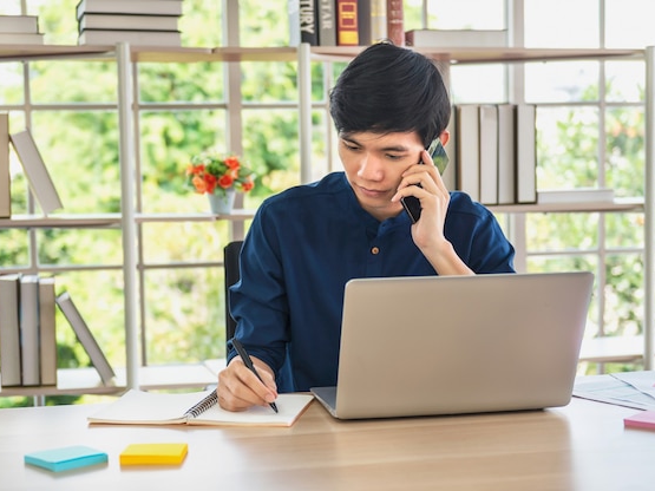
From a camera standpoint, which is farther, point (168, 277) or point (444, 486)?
point (168, 277)

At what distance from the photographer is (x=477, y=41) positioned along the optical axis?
10.2ft

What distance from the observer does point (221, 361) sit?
3.29 m

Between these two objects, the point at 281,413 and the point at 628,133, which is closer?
the point at 281,413

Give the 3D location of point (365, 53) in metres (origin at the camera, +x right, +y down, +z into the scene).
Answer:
(0.07, -0.37, 1.92)

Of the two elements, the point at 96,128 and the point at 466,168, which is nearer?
the point at 466,168

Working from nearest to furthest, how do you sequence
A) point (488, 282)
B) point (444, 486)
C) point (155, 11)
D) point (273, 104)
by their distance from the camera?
point (444, 486), point (488, 282), point (155, 11), point (273, 104)

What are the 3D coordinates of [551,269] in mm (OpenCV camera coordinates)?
(864, 93, 3833)

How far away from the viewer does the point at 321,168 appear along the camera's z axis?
5845mm

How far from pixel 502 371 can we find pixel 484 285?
0.51ft

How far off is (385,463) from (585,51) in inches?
86.9

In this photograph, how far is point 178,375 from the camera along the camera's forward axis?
10.1 feet

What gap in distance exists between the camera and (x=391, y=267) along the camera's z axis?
203 cm

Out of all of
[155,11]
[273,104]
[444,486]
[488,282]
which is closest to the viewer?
[444,486]

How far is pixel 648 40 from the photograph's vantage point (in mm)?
3743

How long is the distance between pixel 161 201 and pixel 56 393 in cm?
324

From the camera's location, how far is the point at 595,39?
12.1 feet

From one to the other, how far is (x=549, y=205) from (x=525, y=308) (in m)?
1.79

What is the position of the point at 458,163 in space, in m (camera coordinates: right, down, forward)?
(0.42, -0.26, 3.16)

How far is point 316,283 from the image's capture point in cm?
202

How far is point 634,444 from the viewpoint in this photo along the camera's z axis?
139 cm

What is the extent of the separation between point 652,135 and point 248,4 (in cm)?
310

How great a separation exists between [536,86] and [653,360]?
1.10 metres
